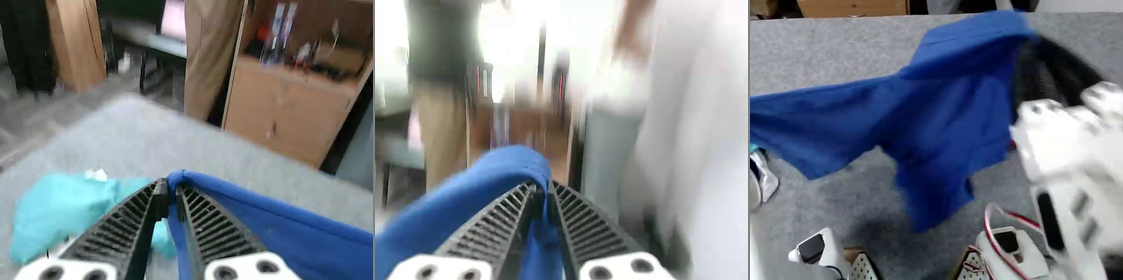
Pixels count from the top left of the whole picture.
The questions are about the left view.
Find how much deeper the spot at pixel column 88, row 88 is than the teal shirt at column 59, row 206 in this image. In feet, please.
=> 5.6ft
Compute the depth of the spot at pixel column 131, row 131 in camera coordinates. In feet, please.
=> 2.1ft
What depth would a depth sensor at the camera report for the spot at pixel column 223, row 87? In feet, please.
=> 4.8ft
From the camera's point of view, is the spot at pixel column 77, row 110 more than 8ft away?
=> No
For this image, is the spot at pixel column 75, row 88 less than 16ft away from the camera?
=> Yes
